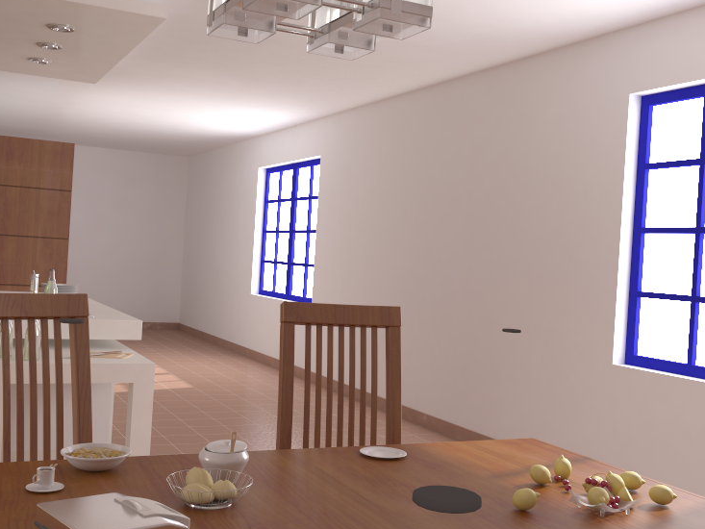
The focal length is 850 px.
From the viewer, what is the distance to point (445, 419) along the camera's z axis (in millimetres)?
5930

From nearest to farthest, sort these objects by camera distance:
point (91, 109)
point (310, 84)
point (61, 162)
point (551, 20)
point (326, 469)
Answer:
point (326, 469) < point (551, 20) < point (310, 84) < point (61, 162) < point (91, 109)

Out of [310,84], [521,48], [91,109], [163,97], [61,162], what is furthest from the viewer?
[91,109]

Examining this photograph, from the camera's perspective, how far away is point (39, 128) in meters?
10.1

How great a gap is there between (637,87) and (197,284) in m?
8.04

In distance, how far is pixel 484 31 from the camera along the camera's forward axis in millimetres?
4775

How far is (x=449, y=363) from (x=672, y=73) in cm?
251

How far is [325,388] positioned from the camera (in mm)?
7693

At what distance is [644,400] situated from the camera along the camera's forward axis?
431 centimetres

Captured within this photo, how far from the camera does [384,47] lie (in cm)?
527

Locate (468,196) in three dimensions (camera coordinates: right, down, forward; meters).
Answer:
(0.79, -0.46, 5.82)

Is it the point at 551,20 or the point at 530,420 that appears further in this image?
the point at 530,420

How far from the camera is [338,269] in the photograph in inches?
300

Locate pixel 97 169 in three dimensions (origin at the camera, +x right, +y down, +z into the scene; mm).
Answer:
(-3521, -1309, 11742)

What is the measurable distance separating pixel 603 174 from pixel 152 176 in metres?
8.57

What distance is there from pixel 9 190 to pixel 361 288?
2.98m

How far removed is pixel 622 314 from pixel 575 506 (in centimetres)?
309

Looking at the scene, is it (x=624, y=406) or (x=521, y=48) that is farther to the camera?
(x=521, y=48)

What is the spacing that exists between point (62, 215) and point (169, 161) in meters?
5.23

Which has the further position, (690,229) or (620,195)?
(620,195)

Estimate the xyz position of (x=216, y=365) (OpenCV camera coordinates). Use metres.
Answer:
(-1.39, 1.04, 8.71)

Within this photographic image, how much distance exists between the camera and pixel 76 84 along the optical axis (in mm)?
7105

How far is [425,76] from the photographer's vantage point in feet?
19.8
